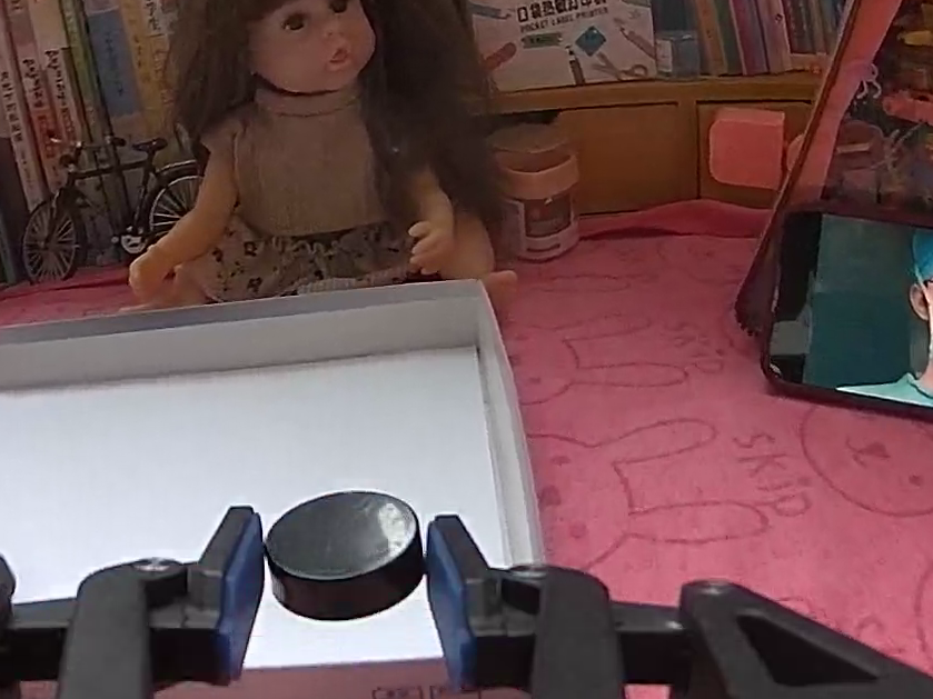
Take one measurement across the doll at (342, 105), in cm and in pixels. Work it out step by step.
Real size ≈ 17.3 cm
Edge pixels: (175, 105), (482, 106)
Size in the image = √((482 − 175)² + (106 − 105)²) = 307 px
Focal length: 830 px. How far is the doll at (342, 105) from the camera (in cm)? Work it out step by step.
Depth = focal length × real size / size in the image = 830 × 17.3 / 307 = 46.8 cm
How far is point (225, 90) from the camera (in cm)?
43.4
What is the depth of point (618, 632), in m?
0.085
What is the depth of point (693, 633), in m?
0.080
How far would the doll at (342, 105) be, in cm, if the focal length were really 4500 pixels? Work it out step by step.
Depth = focal length × real size / size in the image = 4500 × 17.3 / 307 = 253.6 cm
